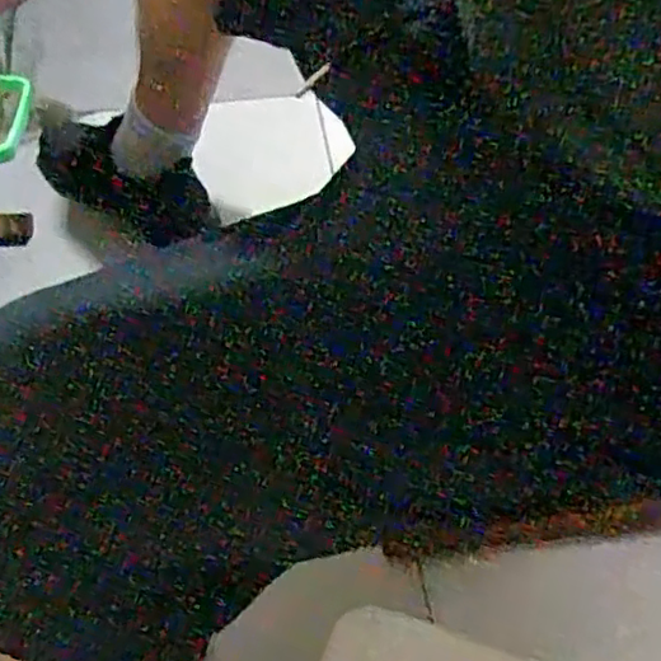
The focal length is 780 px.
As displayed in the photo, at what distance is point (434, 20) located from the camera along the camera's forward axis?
53.8cm

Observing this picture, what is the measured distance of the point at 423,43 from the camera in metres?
0.540

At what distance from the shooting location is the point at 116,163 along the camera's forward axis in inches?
31.70

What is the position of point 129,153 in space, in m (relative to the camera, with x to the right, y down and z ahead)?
(-0.215, -0.187, 0.803)

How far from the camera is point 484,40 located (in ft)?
1.754

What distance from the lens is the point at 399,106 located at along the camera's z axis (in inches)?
21.45

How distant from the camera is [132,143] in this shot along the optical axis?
801mm

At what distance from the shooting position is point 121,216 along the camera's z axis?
0.823m

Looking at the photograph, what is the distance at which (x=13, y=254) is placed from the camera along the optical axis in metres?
0.850

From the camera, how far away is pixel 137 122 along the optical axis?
0.793m

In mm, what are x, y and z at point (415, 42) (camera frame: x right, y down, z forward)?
(54, -193, 539)

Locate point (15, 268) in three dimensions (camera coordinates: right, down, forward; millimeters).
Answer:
(-363, -71, 854)
